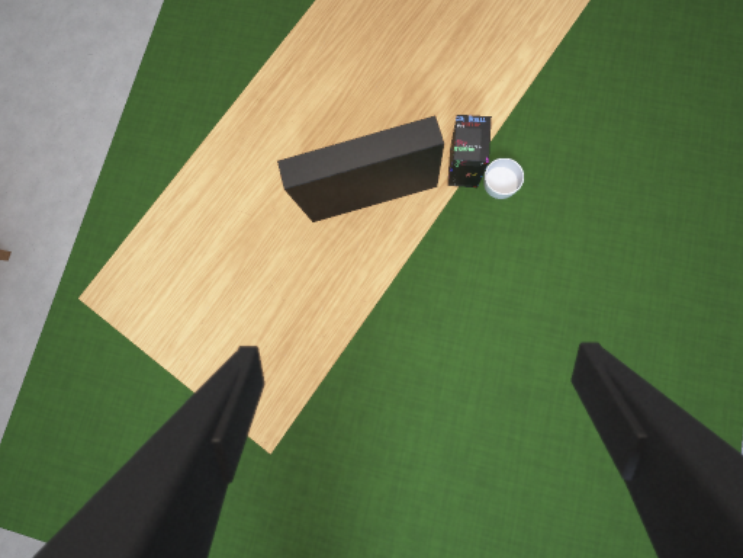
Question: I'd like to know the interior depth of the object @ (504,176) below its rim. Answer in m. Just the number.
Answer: 0.020

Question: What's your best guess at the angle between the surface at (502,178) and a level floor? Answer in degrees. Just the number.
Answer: 0

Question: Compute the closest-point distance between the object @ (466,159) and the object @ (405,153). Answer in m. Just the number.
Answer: 0.012

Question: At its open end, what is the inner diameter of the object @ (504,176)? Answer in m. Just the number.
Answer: 0.041

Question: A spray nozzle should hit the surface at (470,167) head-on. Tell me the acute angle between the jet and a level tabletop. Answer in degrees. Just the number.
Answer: 1

